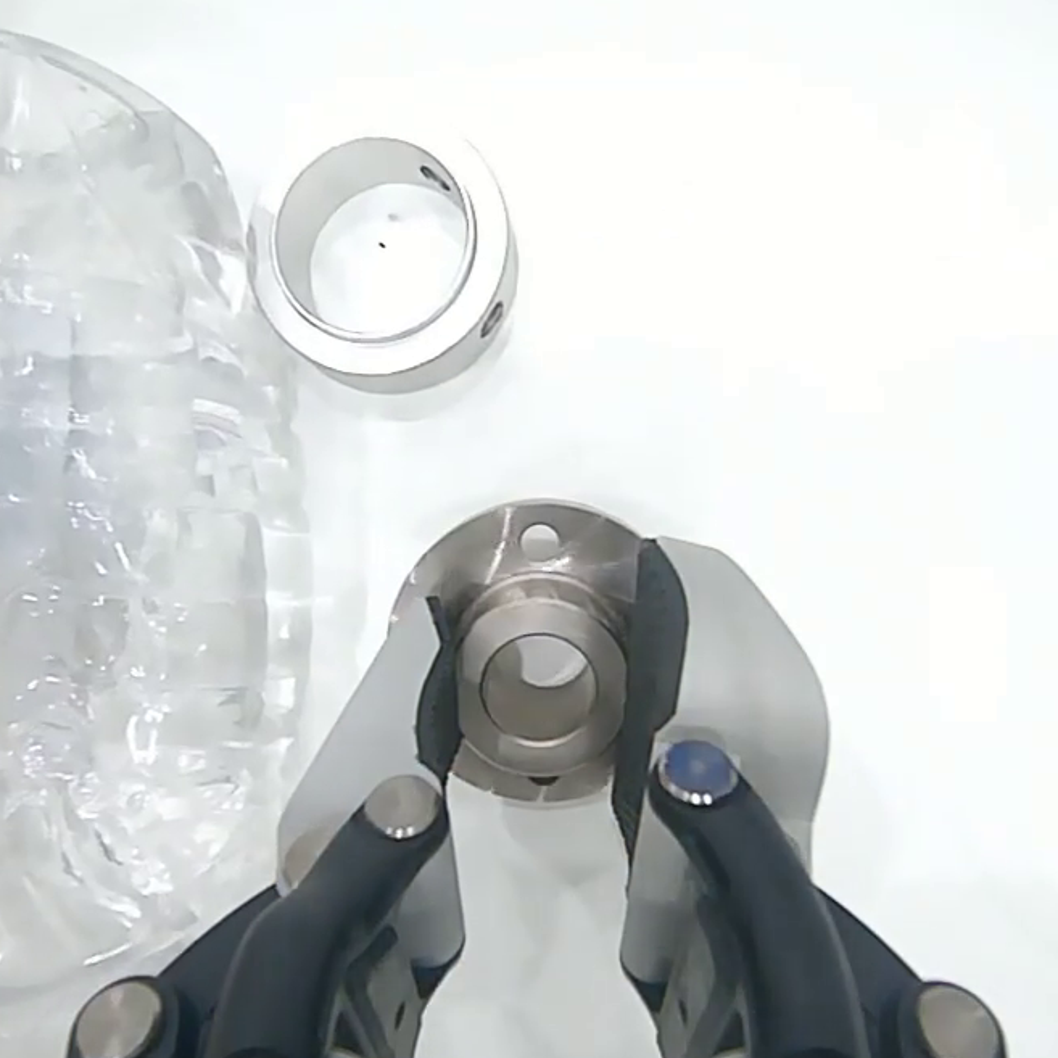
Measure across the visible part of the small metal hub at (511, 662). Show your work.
True size ≈ 4.8 cm
Edges: (498, 794), (528, 502)
Apparent size = sqrt((528 - 498)^2 + (794 - 502)^2) = 294 px
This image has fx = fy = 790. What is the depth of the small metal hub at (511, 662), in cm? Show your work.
Distance from the camera = focal length * true size / apparent size = 790 * 4.8 / 294 = 12.9 cm
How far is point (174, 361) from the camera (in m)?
0.129
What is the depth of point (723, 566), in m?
0.117
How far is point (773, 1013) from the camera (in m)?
0.064
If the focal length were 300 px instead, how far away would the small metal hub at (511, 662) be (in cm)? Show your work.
Distance from the camera = focal length * true size / apparent size = 300 * 4.8 / 294 = 4.9 cm
